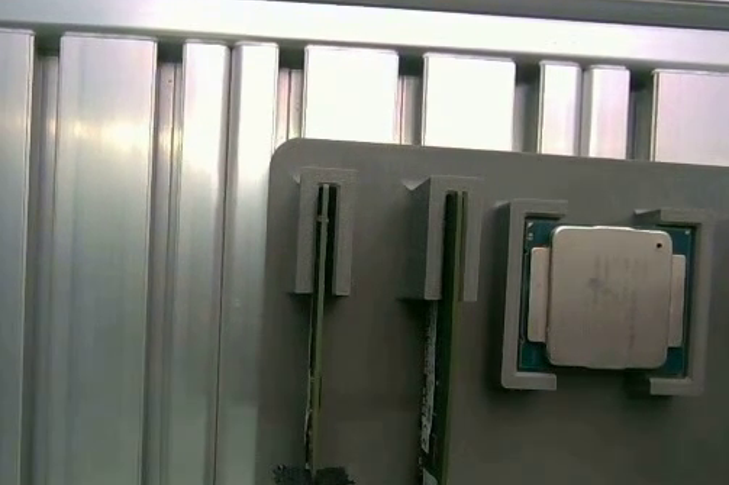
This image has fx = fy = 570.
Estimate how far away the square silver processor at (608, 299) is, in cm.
17.5
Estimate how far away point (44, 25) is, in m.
0.184
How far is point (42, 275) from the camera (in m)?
0.186
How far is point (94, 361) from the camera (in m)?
0.187
